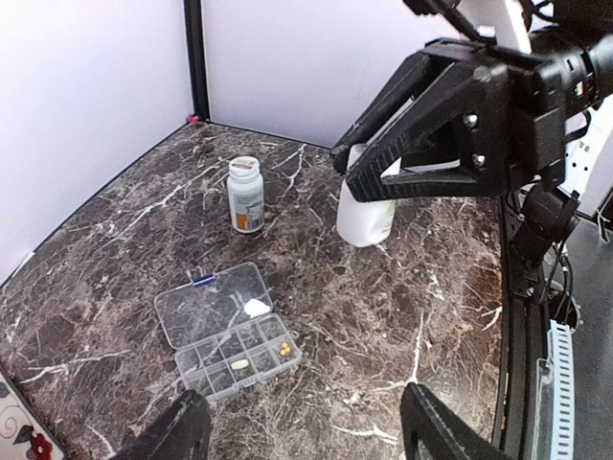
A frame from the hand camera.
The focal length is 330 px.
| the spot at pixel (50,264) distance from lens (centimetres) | 41.4 |
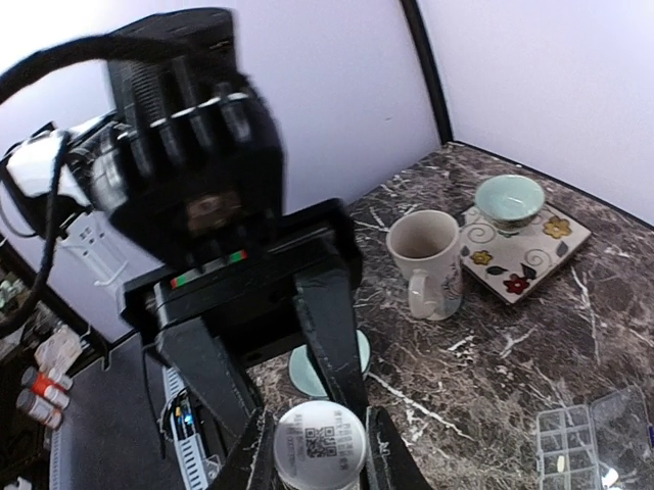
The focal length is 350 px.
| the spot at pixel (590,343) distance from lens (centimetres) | 34.6 |
